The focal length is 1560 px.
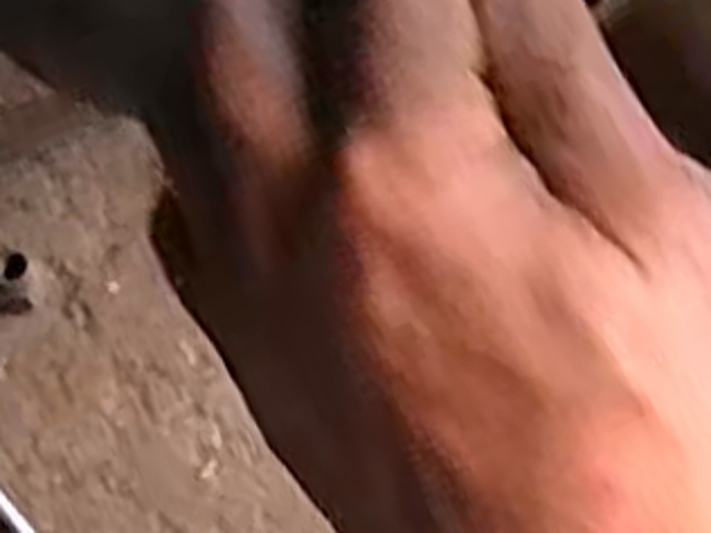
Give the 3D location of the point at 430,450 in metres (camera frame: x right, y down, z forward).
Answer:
(0.012, 0.029, 0.242)

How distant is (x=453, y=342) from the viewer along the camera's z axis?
0.233 m

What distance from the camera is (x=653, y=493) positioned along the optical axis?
23.8cm

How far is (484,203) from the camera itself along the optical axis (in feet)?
0.761

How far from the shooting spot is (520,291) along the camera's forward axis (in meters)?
0.231

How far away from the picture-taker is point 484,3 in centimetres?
25.6

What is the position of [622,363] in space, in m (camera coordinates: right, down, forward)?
(0.040, 0.014, 0.233)

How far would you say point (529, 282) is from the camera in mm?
231

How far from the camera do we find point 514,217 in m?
0.233

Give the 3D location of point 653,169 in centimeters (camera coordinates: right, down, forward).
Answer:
(4.7, -1.5, 25.2)

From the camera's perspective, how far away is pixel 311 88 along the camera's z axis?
0.257 meters

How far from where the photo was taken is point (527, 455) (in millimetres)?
236
